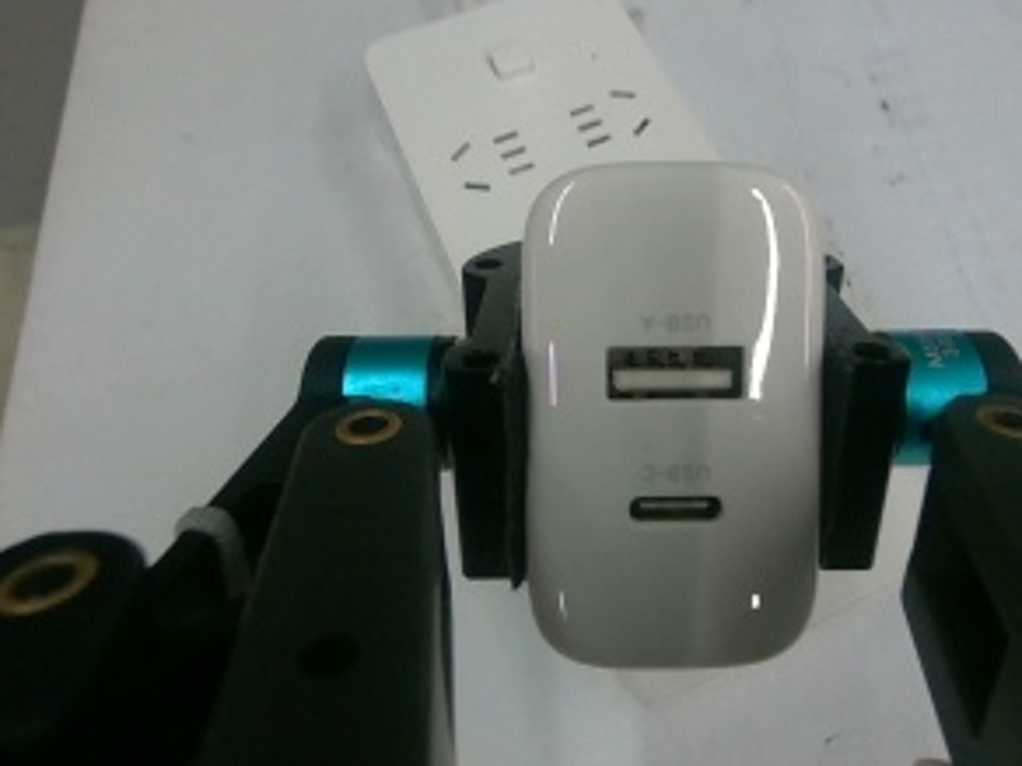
Input: The white charger: how wide, in millimetres?
Output: 34mm
Input: Give me a length estimate for the white charger. (Unit: millimetres)
Output: 61mm
